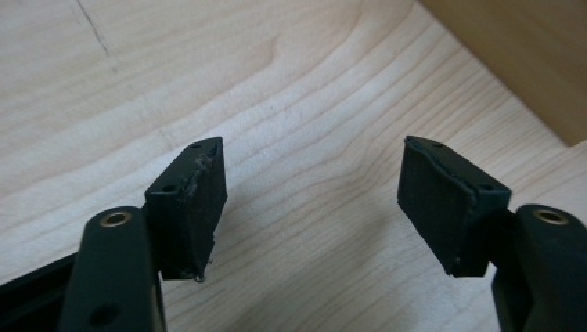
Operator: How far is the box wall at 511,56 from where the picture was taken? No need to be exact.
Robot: 0.13 meters.
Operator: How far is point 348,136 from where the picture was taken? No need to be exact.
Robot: 0.12 meters.
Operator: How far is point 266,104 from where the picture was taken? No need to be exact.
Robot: 0.12 meters.
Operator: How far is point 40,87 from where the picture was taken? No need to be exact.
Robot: 0.12 meters.
